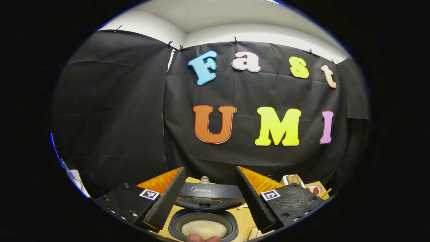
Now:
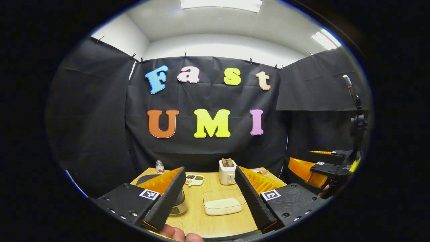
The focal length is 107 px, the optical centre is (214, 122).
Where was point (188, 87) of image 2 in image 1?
[248, 77]
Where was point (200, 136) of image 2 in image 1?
[263, 144]
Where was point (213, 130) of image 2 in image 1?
[280, 136]
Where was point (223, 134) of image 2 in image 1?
[291, 142]
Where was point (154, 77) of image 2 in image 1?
[200, 64]
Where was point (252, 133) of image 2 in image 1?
[321, 141]
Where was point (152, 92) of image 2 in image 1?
[198, 83]
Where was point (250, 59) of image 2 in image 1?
[310, 50]
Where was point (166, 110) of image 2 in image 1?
[220, 106]
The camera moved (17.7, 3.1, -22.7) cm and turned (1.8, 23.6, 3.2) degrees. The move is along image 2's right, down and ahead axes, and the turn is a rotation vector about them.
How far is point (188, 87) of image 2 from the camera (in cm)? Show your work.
In image 1: (248, 77)
Lens distortion: too large to triangulate
Estimated depth ≈ 95.5 cm
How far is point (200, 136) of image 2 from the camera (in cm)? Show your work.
In image 1: (263, 144)
Lens distortion: too large to triangulate
Estimated depth ≈ 95.8 cm
